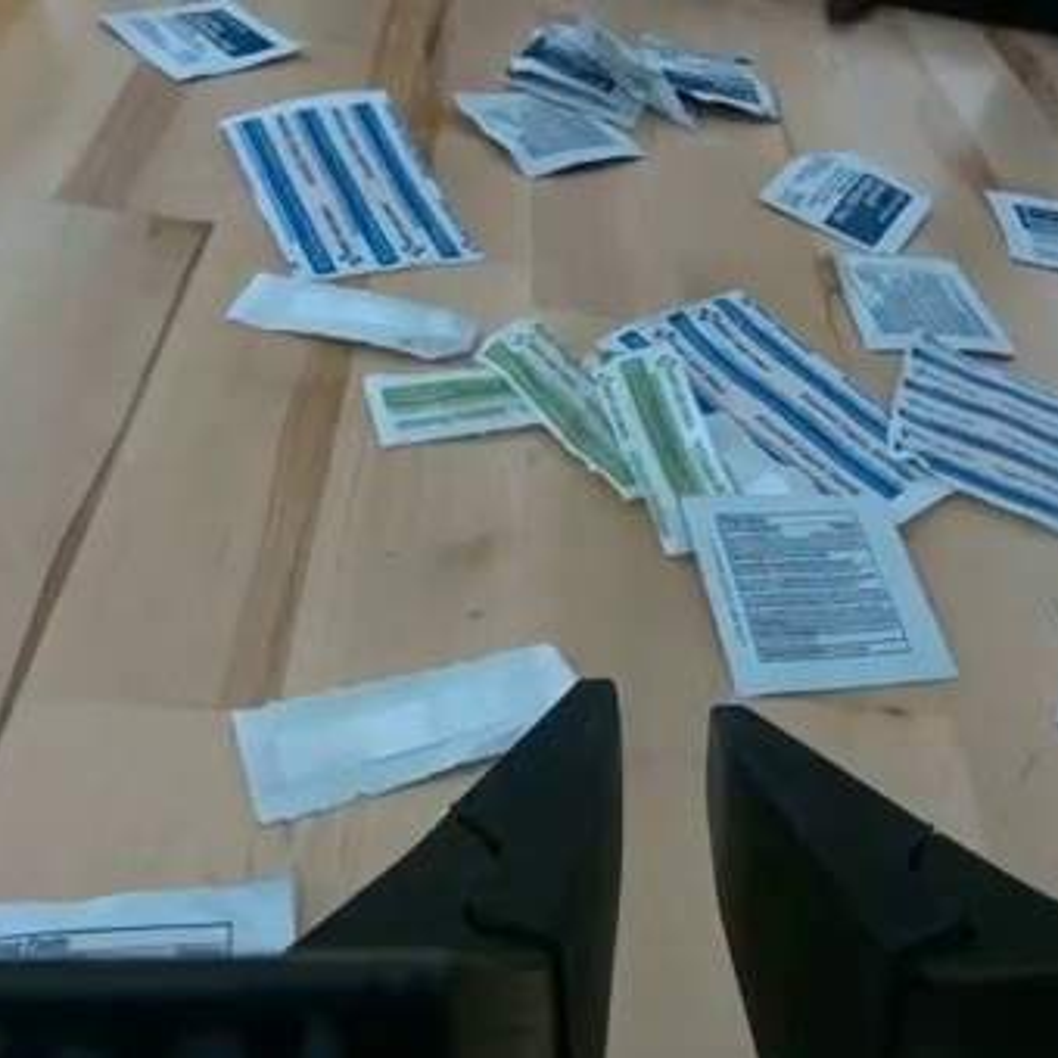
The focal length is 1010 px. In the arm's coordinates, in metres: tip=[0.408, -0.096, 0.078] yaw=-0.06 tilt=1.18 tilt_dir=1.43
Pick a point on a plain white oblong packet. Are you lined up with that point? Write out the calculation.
Plain white oblong packet: pixel (281, 306)
Going straight down, the gripper lands at: (554, 997)
Offset right in the picture ≈ -0.075 m
Offset up in the picture ≈ 0.163 m
Picture right, in the arm's axes = (cos(yaw), sin(yaw)) = (cos(-0.06), sin(-0.06)) = (0.998, -0.060)
Picture up, in the arm's axes = (-sin(yaw), cos(yaw)) = (0.060, 0.998)
Move = offset right × picture right + offset up × picture up = -0.075 × (0.998, -0.060) + 0.163 × (0.060, 0.998) = (-0.065, 0.167) m
Target = tip + move = (0.408, -0.096) + (-0.065, 0.167) = (0.343, 0.071) m
Length of the move = √((-0.065)² + 0.167²) = 0.179 m
Lined up (within 0.02 m)? 0.179 ≥ 0.02, so no
